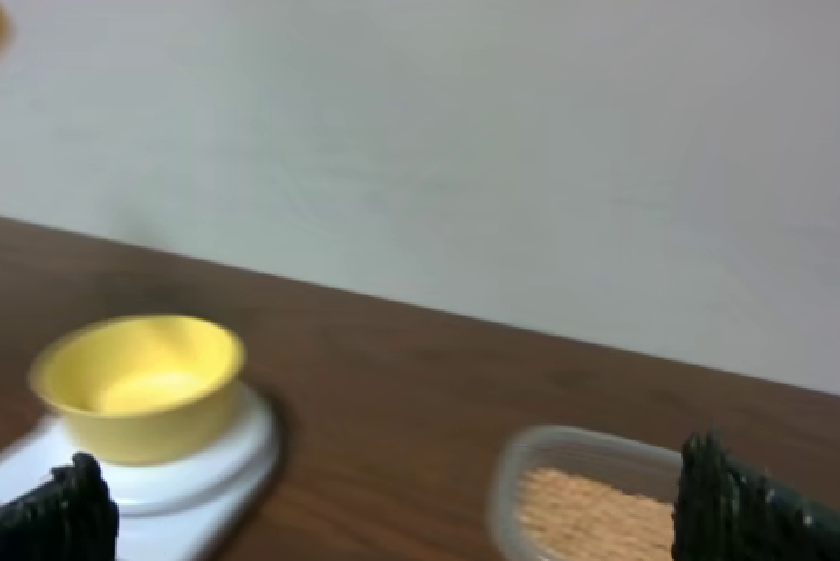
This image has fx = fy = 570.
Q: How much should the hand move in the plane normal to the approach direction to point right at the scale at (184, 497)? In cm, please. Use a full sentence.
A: The sideways and vertical offset from the gripper's axis to the scale at (184, 497) is 11.4 cm to the left and 16.1 cm down.
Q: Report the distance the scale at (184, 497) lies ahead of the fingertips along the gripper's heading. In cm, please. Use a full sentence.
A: Along the tool axis, the scale sits beyond the tool tip by 17.6 cm.
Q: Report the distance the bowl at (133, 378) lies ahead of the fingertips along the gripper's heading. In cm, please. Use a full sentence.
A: Along the tool axis, the bowl at (133, 378) sits beyond the tool tip by 27.1 cm.
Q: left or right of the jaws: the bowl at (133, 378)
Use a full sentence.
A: From the hand's current position, the bowl at (133, 378) is to the left.
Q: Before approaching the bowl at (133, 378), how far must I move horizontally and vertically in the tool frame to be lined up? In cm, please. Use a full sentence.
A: To center the bowl at (133, 378) on the tool axis, the gripper moves 17.9 cm to the left and 14.1 cm down.
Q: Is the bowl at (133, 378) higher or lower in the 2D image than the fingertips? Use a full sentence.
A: In the 2D image, the bowl at (133, 378) appears higher than the fingertips.
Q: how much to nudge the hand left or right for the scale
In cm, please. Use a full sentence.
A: Measured left/right from the fingertips, the scale sits 11.4 cm to the left.
